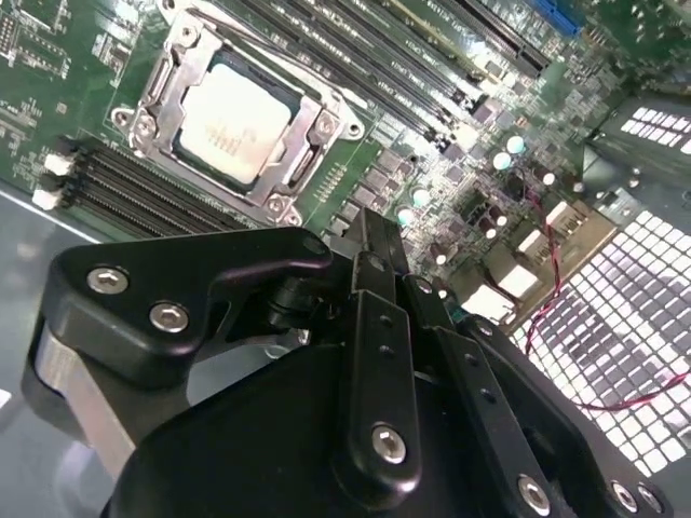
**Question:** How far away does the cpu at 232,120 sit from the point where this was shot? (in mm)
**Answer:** 195 mm

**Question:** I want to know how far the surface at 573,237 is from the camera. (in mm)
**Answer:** 209 mm

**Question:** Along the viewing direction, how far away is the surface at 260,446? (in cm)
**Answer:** 6.1 cm

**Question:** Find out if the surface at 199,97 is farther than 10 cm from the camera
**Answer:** yes

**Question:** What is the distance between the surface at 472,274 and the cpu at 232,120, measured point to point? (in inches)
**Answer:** 5.6 in

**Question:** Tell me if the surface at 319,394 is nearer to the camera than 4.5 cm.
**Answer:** no

